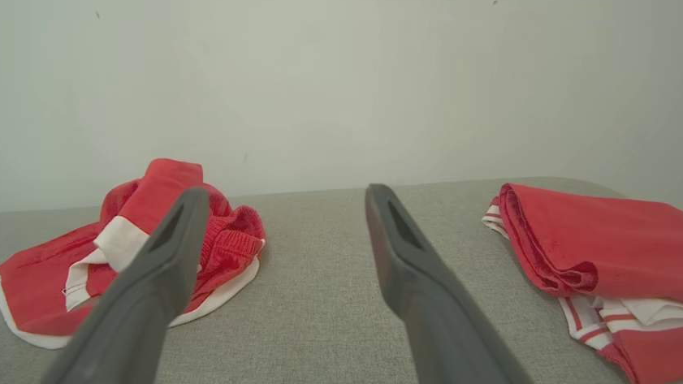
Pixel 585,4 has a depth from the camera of 567 millimeters.
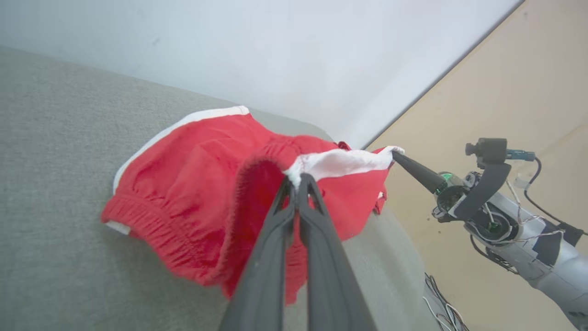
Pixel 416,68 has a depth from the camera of 988 millimeters.
